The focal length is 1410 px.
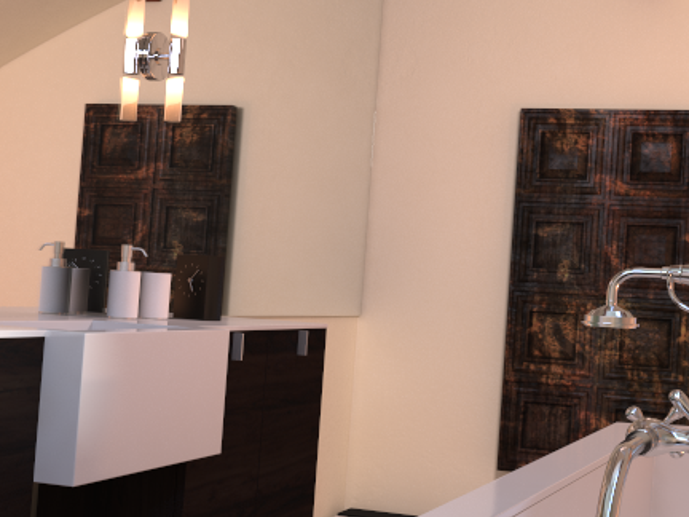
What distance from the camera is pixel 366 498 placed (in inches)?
206

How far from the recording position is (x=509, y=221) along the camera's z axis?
507cm

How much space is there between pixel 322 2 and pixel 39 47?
1772 millimetres

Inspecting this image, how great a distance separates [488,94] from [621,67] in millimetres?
478

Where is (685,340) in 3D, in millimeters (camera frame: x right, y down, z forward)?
(1144, 276, 4796)

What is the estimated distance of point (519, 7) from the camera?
511 centimetres

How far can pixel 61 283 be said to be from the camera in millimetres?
3210

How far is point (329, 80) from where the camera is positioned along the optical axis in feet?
15.7

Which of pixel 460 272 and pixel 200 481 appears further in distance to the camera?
pixel 460 272

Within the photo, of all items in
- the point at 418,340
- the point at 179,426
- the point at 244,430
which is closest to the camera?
the point at 179,426

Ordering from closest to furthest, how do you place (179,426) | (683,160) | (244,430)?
(179,426), (244,430), (683,160)

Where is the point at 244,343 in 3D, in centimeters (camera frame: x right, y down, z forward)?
(-23, 20, 331)

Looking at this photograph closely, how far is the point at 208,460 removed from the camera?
3164 mm

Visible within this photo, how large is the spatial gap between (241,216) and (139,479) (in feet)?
4.01

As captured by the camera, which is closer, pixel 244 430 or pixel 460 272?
pixel 244 430

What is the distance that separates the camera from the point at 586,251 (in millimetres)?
4922

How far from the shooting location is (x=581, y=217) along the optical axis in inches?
194

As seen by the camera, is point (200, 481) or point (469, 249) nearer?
point (200, 481)

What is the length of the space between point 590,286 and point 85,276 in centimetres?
217

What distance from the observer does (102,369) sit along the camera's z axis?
2.52 meters

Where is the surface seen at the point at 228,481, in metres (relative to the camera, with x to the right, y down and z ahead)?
(-0.27, 0.52, 3.28)

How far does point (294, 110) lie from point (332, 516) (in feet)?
5.06

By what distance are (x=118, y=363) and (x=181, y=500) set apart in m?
0.60
